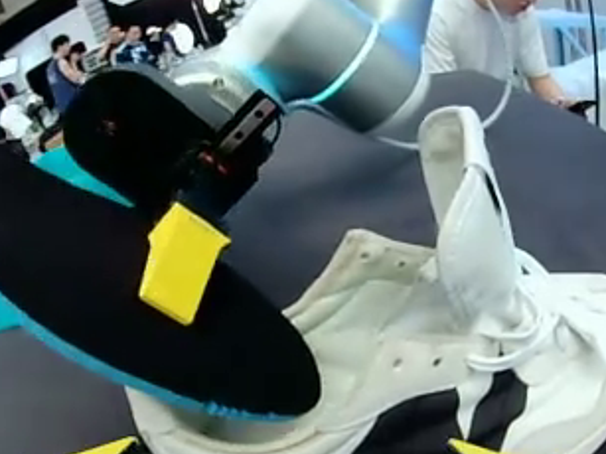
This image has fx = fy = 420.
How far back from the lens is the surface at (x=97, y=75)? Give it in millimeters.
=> 198
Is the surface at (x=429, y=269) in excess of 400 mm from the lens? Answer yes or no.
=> no
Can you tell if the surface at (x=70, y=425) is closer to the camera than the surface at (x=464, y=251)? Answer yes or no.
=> no
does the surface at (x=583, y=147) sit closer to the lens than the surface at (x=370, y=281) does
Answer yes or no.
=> no
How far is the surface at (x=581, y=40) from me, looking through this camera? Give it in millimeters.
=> 2006
